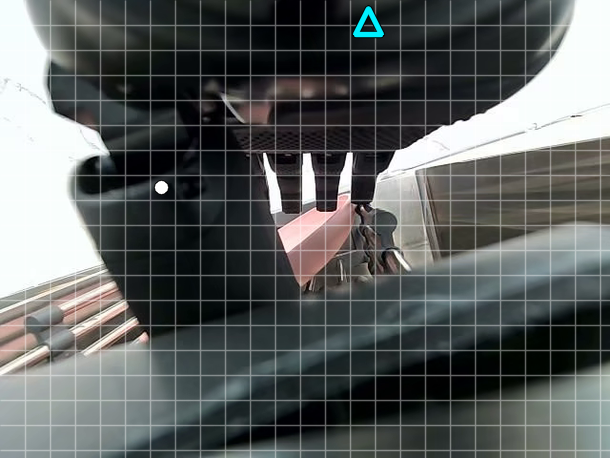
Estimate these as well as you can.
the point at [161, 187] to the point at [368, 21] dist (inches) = 1.6
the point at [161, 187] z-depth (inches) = 1.9
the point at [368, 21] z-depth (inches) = 1.7
